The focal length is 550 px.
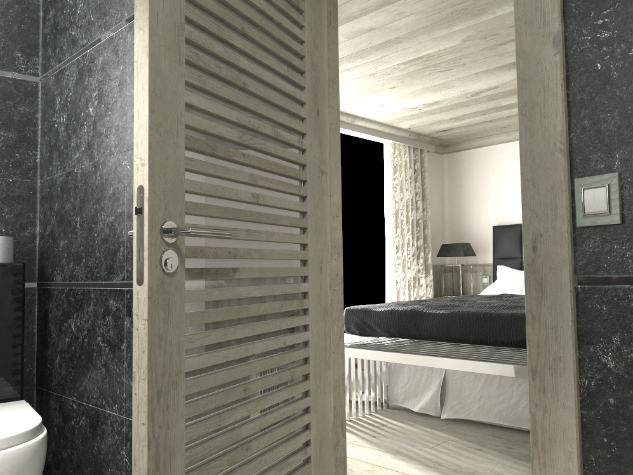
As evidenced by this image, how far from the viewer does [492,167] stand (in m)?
7.01

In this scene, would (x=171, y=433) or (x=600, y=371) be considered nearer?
(x=600, y=371)

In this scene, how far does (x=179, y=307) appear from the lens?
1651 mm

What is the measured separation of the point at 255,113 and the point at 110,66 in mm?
945

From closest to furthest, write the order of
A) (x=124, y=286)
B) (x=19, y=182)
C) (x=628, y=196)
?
(x=628, y=196) → (x=124, y=286) → (x=19, y=182)

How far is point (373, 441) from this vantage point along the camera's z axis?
11.7 ft

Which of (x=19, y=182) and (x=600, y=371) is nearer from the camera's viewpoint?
(x=600, y=371)

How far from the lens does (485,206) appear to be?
23.2ft

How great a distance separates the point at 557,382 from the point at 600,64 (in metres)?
0.85

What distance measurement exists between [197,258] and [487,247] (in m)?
5.89

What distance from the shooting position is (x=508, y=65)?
448 cm

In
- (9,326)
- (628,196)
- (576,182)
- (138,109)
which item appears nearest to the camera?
(628,196)

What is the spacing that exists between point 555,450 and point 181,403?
104 centimetres

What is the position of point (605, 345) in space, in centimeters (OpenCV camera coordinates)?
(73, 27, 132)

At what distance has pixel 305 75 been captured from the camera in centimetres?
236

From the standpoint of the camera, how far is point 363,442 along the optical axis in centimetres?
355

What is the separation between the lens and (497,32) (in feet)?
12.6

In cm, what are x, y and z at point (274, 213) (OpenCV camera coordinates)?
(-15, -9, 214)

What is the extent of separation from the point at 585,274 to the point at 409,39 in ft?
10.1

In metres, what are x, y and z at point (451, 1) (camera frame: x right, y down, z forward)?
(0.85, -1.50, 3.43)

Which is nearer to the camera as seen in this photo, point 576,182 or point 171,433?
point 576,182

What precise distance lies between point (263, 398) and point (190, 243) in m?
0.64

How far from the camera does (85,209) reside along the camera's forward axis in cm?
278
